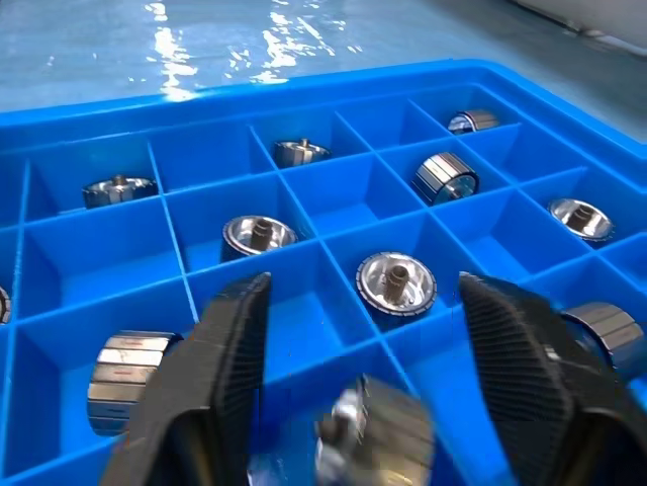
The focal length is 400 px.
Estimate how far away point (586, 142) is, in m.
0.216
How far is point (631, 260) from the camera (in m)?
0.183
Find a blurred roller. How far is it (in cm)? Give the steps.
Pixel: (374, 439)
Endpoints: (317, 430), (432, 430)
Size in the image = 432 − 317 = 115 px
Actual size ≈ 2.8 cm
Distance = focal length × actual size ÷ size in the image = 400 × 2.8 ÷ 115 = 9.7 cm
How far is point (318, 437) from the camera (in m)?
0.098
